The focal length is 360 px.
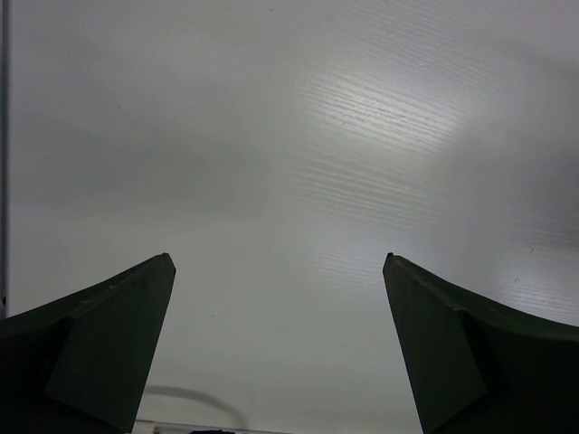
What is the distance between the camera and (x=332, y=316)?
0.345 metres

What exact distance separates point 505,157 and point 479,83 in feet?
0.232

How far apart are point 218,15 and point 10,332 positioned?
23.3 centimetres

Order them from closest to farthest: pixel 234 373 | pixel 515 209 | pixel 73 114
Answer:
pixel 73 114 → pixel 515 209 → pixel 234 373

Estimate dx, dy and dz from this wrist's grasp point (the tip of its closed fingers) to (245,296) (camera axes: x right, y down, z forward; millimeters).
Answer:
(-37, 53, 175)

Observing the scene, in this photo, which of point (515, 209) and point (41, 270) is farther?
point (515, 209)

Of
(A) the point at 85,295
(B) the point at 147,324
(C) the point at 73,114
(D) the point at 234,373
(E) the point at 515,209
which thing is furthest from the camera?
(D) the point at 234,373

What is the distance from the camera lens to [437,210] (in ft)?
1.035

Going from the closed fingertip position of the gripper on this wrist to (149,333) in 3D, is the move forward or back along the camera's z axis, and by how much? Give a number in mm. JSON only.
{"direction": "back", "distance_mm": 26}

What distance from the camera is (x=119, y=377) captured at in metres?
0.102

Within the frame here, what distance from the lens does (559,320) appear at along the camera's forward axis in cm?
38.6

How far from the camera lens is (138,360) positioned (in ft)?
0.376

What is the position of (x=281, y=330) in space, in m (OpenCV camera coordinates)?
(-0.011, 0.110, 0.344)

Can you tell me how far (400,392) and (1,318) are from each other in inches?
15.73

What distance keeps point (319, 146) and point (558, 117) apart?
0.206 meters

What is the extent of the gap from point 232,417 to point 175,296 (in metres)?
0.163

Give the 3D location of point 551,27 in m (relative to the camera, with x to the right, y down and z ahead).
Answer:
(0.197, -0.145, 0.268)

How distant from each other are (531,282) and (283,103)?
12.19 inches

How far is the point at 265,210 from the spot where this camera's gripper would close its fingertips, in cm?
14.9

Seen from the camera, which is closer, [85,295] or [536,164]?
[85,295]

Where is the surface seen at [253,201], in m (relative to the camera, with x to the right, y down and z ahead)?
(-0.032, -0.013, 0.291)

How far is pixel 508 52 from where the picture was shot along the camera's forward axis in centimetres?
27.2

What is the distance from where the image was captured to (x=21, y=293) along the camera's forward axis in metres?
0.296

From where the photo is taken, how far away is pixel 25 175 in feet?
0.860

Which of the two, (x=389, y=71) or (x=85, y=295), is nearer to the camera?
(x=85, y=295)

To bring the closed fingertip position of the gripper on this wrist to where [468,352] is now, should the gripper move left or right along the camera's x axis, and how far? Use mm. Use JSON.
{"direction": "right", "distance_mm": 45}

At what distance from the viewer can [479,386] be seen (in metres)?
0.073
